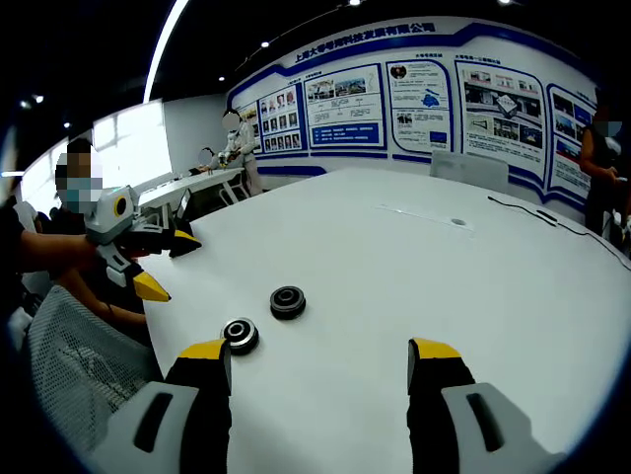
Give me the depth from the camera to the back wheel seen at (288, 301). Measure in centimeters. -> 23.2 cm
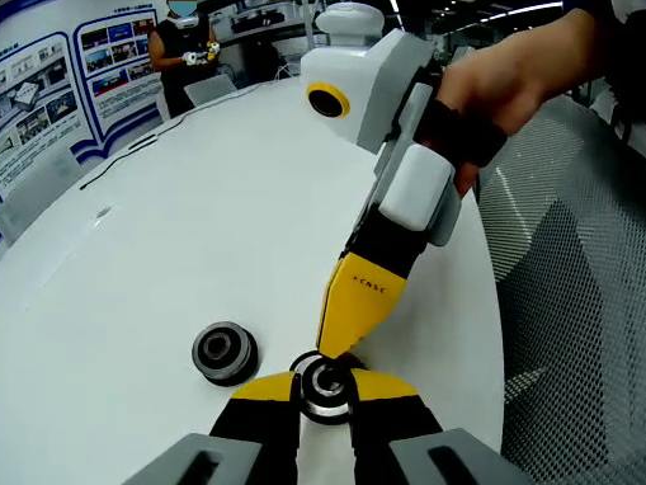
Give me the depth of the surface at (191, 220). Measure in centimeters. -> 30.8 cm
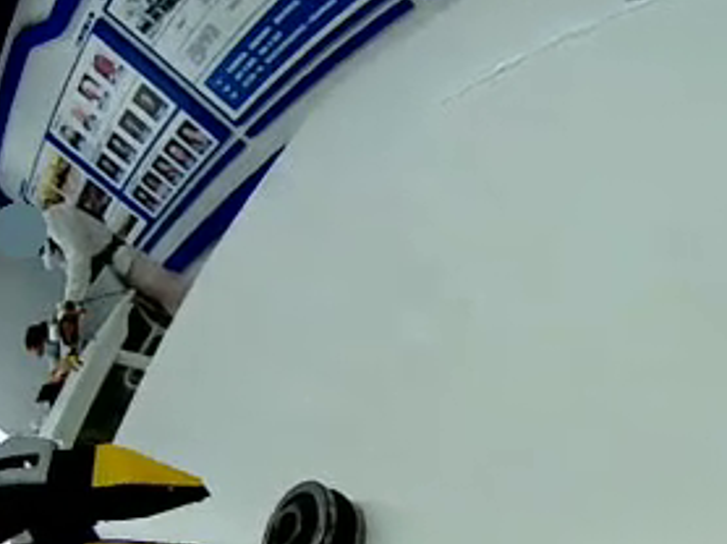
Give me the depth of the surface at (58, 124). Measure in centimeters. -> 304.8 cm
